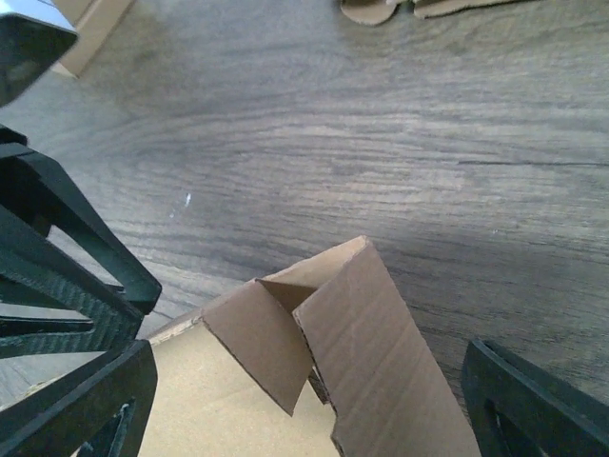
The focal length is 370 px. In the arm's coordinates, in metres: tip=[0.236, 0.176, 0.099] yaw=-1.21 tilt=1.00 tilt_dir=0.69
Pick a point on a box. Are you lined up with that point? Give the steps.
Box: pixel (320, 332)
Spot straight below the gripper: (397, 388)
Offset right in the image ≈ 0.006 m, after correcting for the viewing angle (in raw pixels, the point is left of the landing spot)
Offset up in the image ≈ 0.005 m
Image right, in the arm's axes = (cos(yaw), sin(yaw)) = (cos(-1.21), sin(-1.21)) = (0.353, -0.936)
Image up, in the arm's axes = (-sin(yaw), cos(yaw)) = (0.936, 0.353)
Move = offset right × image right + offset up × image up = 0.006 × (0.353, -0.936) + 0.005 × (0.936, 0.353) = (0.007, -0.004) m
Goal = tip + move = (0.236, 0.176) + (0.007, -0.004) = (0.243, 0.172) m
Distance to move = √(0.007² + (-0.004)²) = 0.008 m
Lined up (within 0.02 m)? 0.008 < 0.02, so yes
